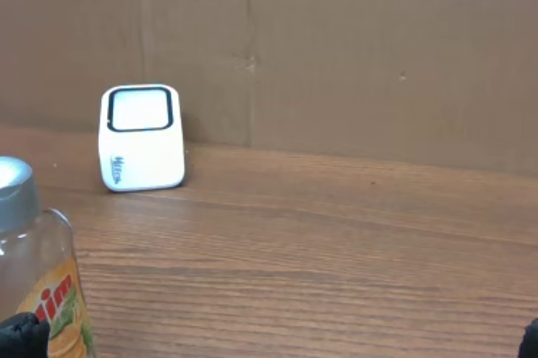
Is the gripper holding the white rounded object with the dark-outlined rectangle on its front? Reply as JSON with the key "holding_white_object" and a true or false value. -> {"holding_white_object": false}
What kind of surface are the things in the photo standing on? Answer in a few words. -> A brown wood-grain surface
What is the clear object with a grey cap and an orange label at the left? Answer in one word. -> Bottle
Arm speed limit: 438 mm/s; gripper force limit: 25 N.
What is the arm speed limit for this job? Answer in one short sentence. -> The arm speed limit is 438 mm/s.
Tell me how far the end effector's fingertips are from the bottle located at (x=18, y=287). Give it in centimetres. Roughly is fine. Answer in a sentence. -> The bottle located at (x=18, y=287) lies roughly 18 centimeters from the fingertips.
